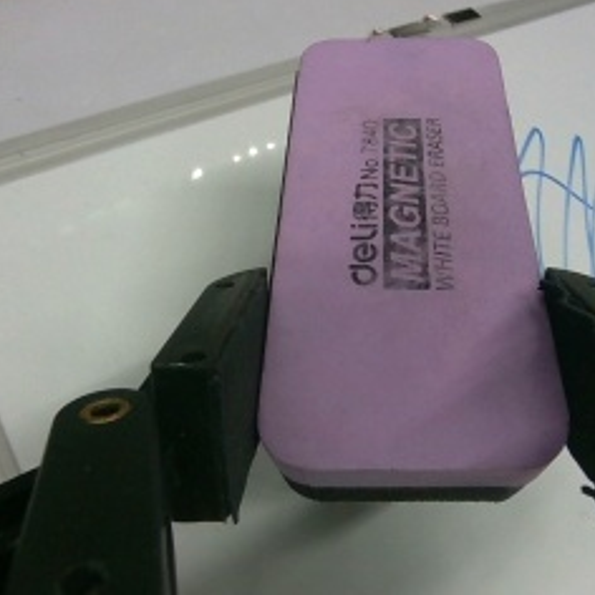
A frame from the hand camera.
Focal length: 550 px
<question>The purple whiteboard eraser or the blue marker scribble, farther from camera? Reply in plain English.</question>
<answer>The blue marker scribble is further away.</answer>
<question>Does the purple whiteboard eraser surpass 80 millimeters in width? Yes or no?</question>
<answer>No.</answer>
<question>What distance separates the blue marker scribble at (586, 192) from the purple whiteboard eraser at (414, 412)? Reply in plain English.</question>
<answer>It's about 164 millimeters.</answer>
